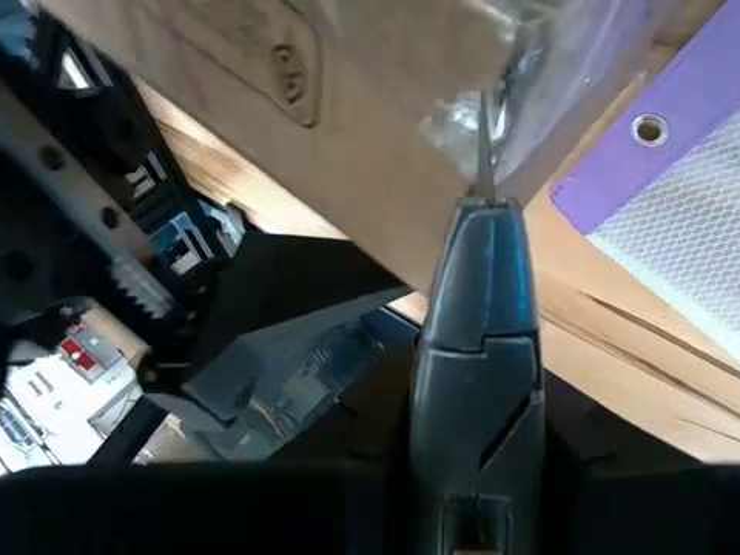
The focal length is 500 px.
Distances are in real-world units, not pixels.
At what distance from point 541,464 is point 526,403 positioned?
0.033 feet

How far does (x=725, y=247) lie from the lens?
0.20m

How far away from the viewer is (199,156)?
0.54 metres

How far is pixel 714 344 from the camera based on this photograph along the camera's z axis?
23.9cm

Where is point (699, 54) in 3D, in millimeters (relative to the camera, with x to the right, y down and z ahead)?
(108, -73, 156)

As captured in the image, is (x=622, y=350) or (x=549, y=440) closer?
(x=549, y=440)

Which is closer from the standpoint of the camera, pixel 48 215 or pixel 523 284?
pixel 523 284

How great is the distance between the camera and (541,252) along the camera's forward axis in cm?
27.4

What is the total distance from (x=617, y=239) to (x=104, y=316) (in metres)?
0.21

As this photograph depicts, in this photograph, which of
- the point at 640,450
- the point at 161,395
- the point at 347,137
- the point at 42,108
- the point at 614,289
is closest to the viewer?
the point at 640,450

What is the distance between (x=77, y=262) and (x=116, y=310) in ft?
0.06

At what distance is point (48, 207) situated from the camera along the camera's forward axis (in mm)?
136

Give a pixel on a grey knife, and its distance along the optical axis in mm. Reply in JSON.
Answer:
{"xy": [483, 293], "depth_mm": 64}

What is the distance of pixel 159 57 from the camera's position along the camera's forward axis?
13.9 centimetres

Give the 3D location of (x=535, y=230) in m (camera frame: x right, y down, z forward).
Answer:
(0.090, -0.026, 0.266)

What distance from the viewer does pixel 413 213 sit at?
11.0 cm

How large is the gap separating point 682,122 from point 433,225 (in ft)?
0.42

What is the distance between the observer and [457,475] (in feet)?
0.22
